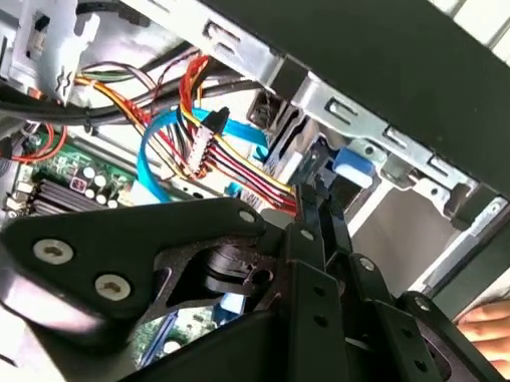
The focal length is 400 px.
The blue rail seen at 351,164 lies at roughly 159 millimeters from the camera.
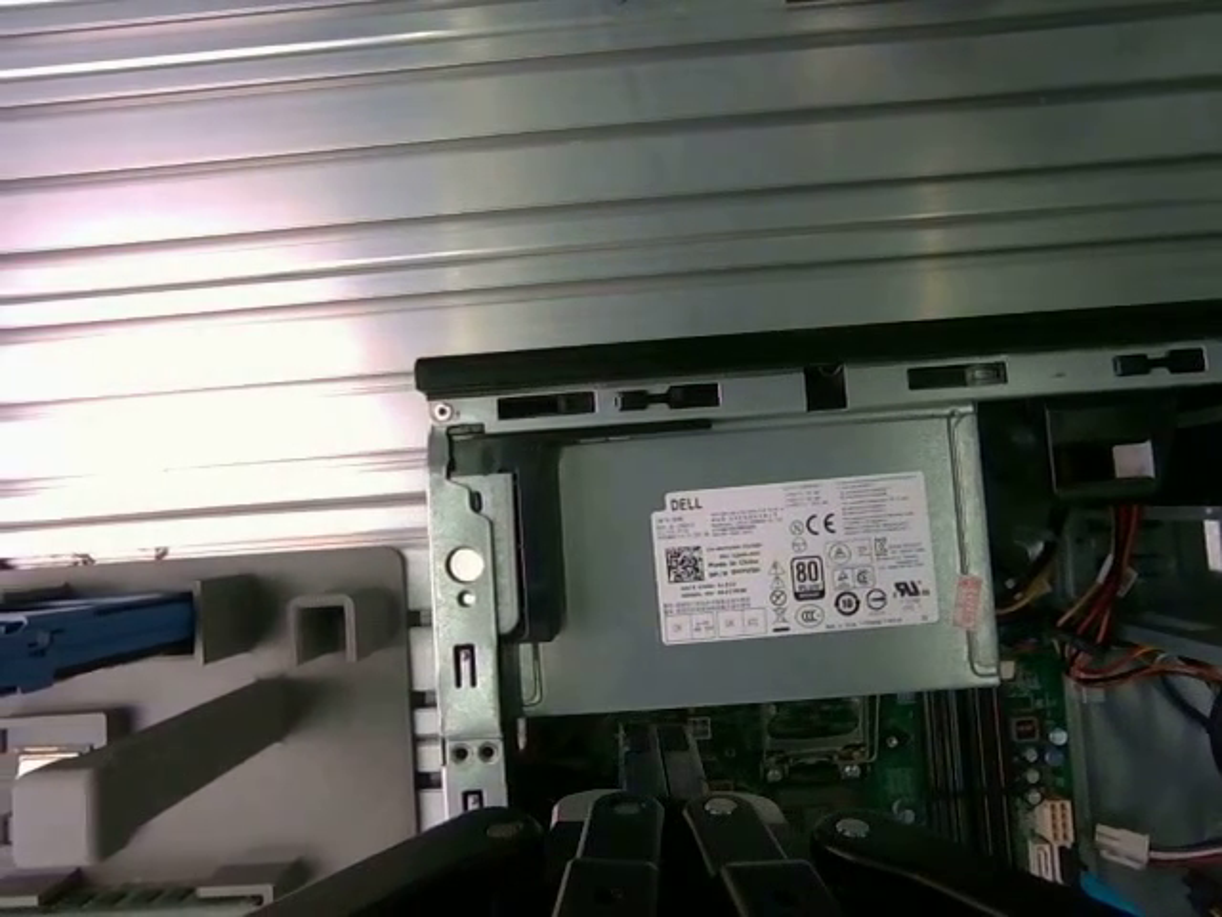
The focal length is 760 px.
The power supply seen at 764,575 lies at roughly 212 millimeters from the camera.
